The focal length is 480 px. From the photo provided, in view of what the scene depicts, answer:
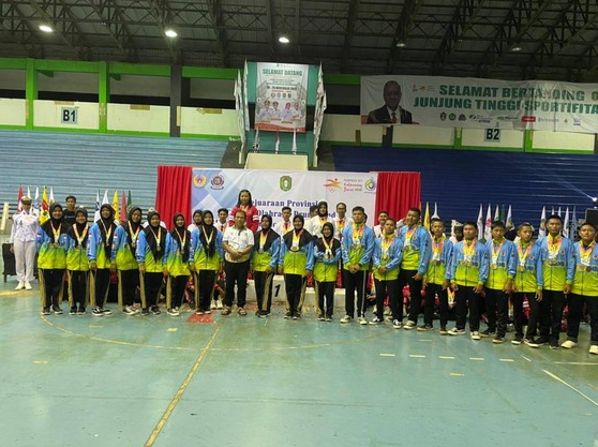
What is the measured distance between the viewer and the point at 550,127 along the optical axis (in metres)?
18.0

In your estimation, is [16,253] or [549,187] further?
[549,187]

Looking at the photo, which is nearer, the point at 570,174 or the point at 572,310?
the point at 572,310

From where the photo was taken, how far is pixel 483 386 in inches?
174

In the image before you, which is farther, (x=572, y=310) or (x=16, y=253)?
(x=16, y=253)

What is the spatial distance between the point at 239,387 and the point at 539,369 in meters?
3.15

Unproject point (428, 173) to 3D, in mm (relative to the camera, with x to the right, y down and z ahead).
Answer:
(5410, -2111, 20302)

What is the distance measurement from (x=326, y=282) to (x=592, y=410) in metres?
3.68

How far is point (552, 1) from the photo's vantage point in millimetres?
15494

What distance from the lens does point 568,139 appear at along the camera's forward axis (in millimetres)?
21906

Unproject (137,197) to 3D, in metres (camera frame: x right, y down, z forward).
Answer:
(-5.86, -0.93, 17.51)

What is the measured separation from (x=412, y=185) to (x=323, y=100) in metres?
8.42

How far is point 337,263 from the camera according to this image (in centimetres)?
698

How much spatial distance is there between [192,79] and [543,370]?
2113 centimetres

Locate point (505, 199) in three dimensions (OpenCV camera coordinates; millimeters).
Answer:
(8218, -939, 19313)

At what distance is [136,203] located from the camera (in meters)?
17.3

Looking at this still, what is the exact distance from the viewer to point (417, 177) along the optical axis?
31.5ft

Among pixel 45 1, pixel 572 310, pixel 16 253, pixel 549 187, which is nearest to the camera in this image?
pixel 572 310

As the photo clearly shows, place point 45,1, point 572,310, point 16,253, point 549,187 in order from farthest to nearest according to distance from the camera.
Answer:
1. point 549,187
2. point 45,1
3. point 16,253
4. point 572,310

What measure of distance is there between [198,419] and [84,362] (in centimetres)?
183

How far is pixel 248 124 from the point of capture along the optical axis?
56.9ft

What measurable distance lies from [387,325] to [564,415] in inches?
122

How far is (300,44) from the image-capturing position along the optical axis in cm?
2061
